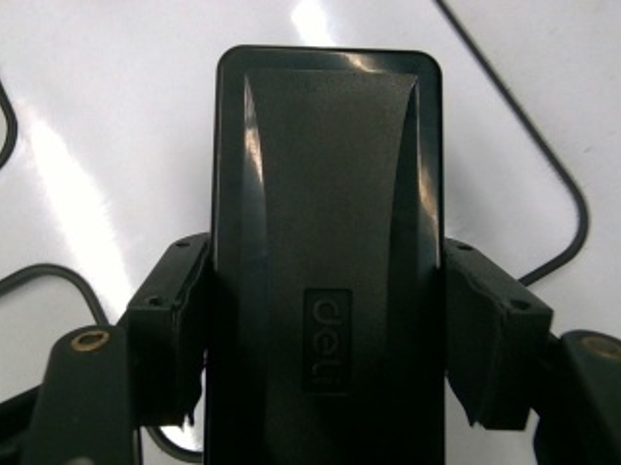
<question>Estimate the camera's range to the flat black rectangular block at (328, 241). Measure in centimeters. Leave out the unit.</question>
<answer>7.7</answer>
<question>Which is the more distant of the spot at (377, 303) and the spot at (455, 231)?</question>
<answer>spot at (455, 231)</answer>
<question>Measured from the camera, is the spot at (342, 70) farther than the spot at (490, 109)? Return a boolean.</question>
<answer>false</answer>
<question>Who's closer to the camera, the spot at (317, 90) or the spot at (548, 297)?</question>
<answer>spot at (317, 90)</answer>
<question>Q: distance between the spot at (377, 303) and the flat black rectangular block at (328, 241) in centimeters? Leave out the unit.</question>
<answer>1.4</answer>
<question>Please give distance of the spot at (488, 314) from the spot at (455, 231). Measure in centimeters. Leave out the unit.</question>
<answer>8.1</answer>
